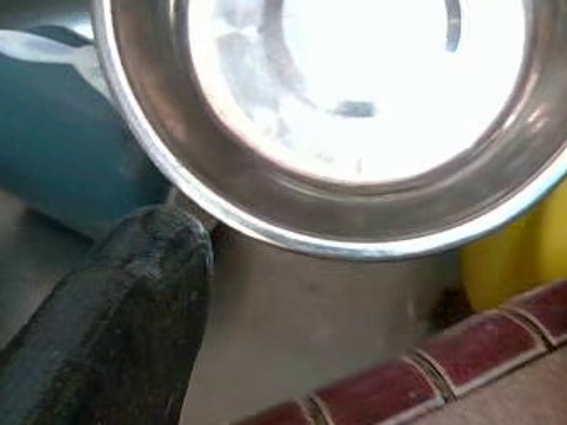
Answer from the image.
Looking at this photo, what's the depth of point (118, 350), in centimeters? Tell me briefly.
Seen from the camera, point (118, 350) lies at a depth of 7.1 cm.
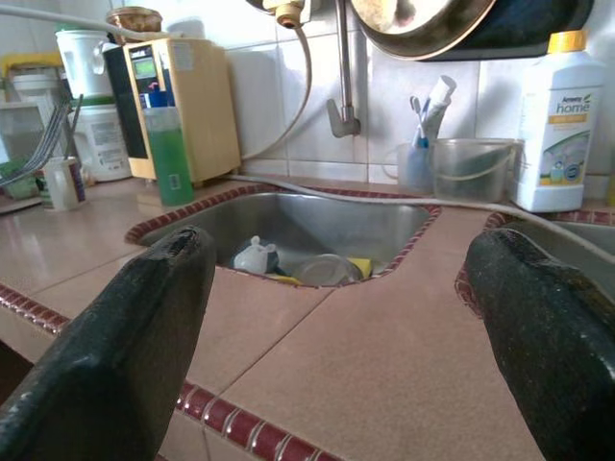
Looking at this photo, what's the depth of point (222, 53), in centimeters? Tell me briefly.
Seen from the camera, point (222, 53) lies at a depth of 78.2 cm.
